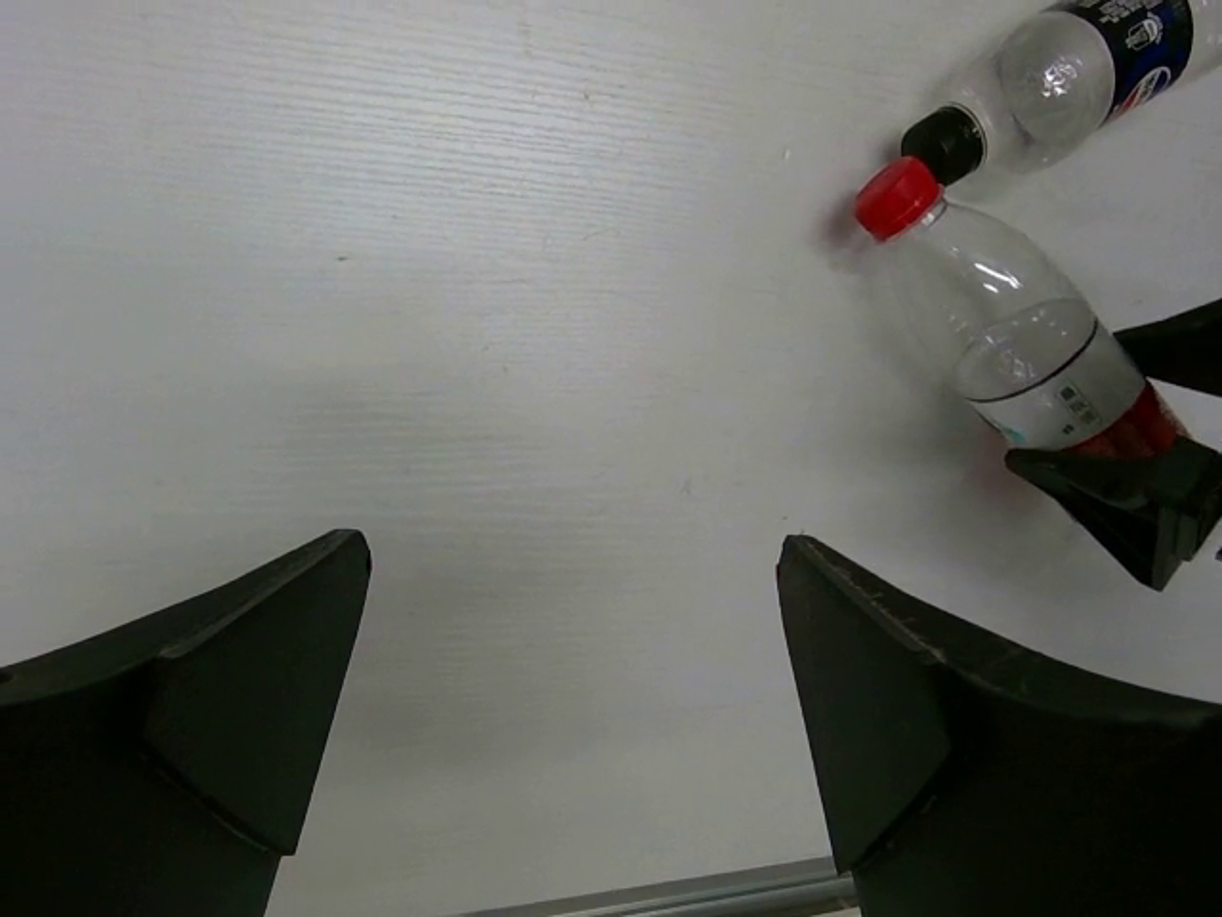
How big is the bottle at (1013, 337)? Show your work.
Actual span ≈ 15.1 cm
Edge pixels: (884, 170), (1105, 455)
Span in pixels = √((1105 - 884)² + (455 - 170)²) = 361 px
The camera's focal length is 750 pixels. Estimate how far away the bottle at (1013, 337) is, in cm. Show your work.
Depth = focal length × actual span / span in pixels = 750 × 15.1 / 361 = 31.4 cm
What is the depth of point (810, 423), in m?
0.344
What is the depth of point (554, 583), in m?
0.327
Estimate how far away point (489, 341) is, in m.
0.301
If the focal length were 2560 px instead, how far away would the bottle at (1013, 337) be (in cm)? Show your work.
Depth = focal length × actual span / span in pixels = 2560 × 15.1 / 361 = 107.1 cm
